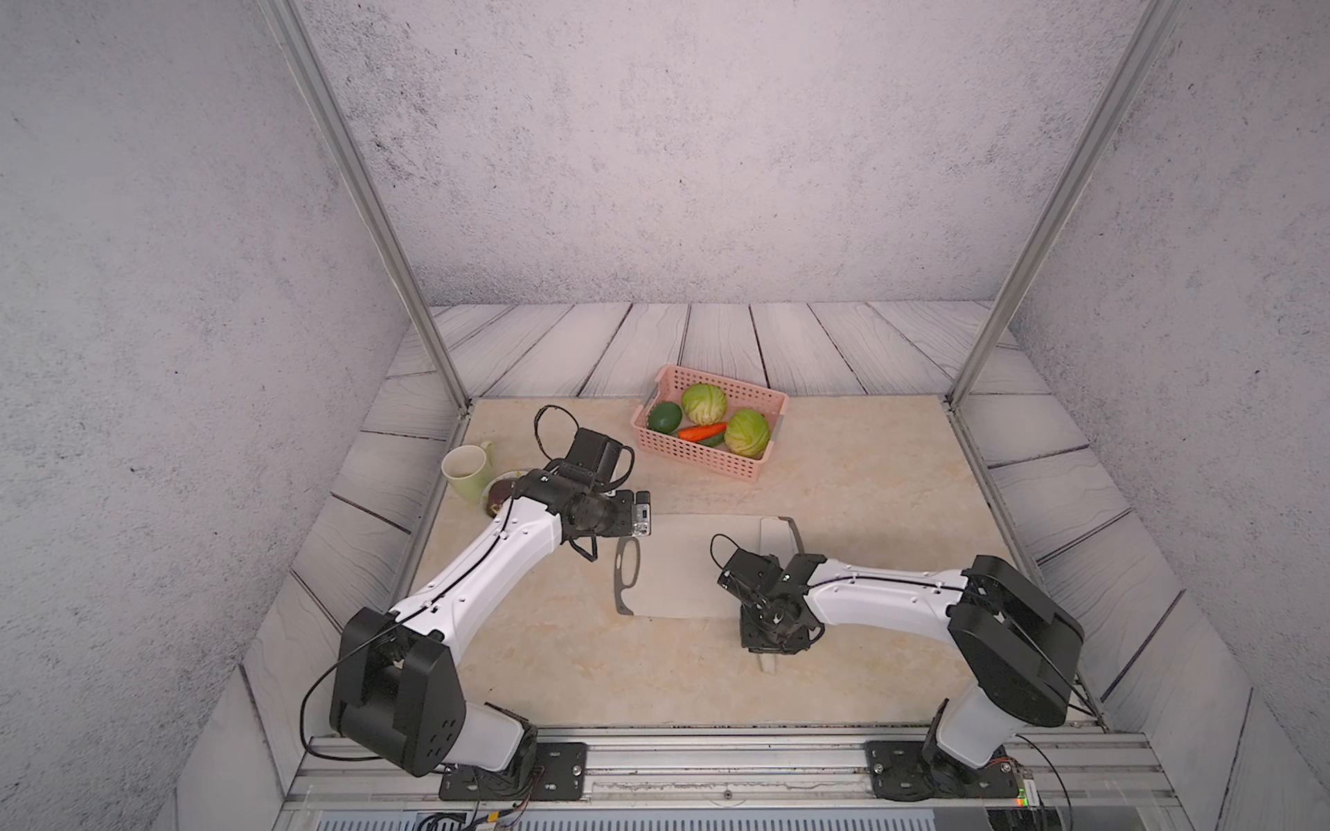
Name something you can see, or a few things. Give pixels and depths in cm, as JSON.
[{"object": "aluminium mounting rail", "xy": [690, 779], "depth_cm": 74.2}, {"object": "orange carrot", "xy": [693, 435], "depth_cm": 112.9}, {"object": "green avocado", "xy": [664, 416], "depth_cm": 114.4}, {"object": "pink plastic basket", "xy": [672, 381], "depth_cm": 122.1}]
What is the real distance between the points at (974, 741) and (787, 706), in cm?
28.7
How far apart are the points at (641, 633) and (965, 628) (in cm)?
55.6
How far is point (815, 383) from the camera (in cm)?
124.5
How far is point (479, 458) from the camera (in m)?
0.997
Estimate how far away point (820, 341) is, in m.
1.147
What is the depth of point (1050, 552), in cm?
96.8
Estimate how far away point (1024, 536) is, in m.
1.040
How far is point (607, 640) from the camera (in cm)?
88.0
